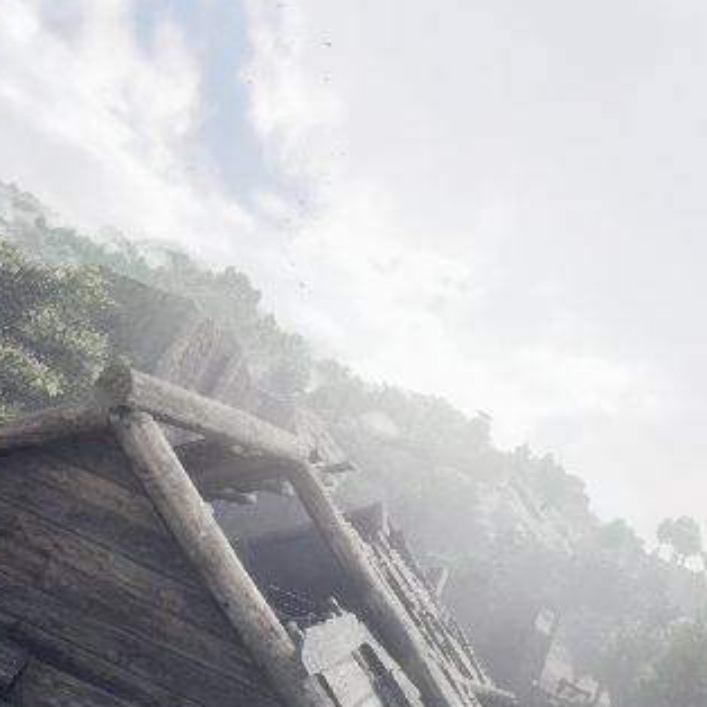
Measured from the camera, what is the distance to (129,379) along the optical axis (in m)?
7.87

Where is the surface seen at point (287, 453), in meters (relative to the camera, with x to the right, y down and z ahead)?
(-0.93, 1.59, 11.67)

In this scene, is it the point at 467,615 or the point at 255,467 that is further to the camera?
the point at 467,615

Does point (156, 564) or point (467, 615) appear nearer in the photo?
point (156, 564)

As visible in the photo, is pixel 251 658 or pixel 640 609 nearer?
pixel 251 658

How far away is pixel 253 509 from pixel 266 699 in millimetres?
23976

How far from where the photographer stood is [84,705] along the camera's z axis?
738 centimetres

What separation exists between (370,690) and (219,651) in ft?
6.80

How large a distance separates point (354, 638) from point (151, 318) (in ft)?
92.4

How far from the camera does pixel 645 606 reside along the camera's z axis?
231ft

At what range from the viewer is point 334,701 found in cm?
709

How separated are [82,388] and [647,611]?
212 feet

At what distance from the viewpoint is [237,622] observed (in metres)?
7.23

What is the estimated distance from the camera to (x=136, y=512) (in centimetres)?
784

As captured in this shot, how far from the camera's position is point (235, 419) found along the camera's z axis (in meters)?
9.97

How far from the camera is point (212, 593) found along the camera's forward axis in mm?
7368

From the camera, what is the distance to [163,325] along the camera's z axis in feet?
113

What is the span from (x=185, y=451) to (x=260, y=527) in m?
18.5

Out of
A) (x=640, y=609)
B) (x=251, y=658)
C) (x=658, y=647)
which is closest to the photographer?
(x=251, y=658)

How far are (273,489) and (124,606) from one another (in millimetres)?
8490

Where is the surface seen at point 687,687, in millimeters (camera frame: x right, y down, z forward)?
(16782, 16800, 33987)

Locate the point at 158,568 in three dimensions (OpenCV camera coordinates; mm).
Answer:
(-1841, 2144, 7646)

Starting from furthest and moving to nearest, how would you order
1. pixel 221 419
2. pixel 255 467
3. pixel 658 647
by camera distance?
pixel 658 647, pixel 255 467, pixel 221 419
